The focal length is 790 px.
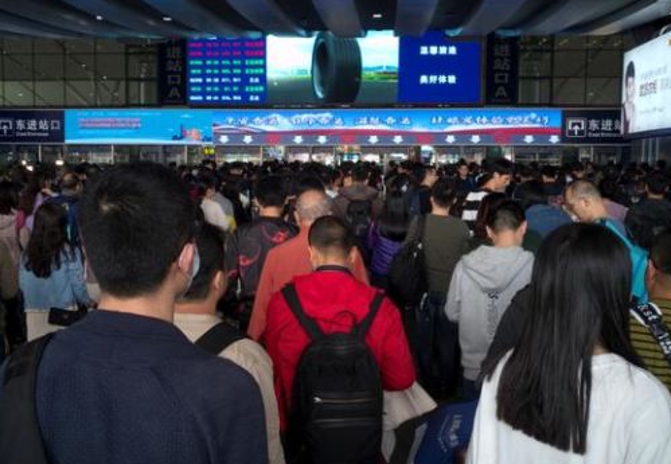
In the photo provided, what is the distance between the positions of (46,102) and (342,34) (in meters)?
14.0

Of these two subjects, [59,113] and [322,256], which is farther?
[59,113]

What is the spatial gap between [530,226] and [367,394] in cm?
374

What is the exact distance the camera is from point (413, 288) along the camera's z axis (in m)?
6.52

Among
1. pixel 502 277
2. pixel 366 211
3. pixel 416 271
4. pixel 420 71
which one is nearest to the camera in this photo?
pixel 502 277

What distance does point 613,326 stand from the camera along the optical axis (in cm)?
198

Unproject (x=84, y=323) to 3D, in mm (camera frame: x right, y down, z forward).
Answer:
(-477, 174, 1491)

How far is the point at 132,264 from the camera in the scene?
1.52 metres

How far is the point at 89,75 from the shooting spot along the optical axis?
28.9 metres

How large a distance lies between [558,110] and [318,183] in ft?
53.9

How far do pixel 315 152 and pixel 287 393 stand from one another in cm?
1866

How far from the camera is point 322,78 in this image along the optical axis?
69.1ft

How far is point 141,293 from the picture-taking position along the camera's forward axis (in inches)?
60.4

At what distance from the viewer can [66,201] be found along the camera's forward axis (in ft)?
24.5

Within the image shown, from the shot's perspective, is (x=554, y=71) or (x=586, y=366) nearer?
(x=586, y=366)

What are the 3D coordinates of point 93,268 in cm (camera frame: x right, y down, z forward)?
(-47, 7, 153)

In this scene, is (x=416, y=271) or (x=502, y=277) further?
(x=416, y=271)

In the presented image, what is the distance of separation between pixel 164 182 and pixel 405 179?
10007 millimetres

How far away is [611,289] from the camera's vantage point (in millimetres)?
1976

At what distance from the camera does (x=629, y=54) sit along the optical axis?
18.3 m

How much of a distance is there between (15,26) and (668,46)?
14.7 meters

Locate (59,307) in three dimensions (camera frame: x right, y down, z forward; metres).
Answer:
(-1.83, 0.50, 5.22)

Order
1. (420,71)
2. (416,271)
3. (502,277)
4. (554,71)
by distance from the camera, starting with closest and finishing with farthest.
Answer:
(502,277) < (416,271) < (420,71) < (554,71)
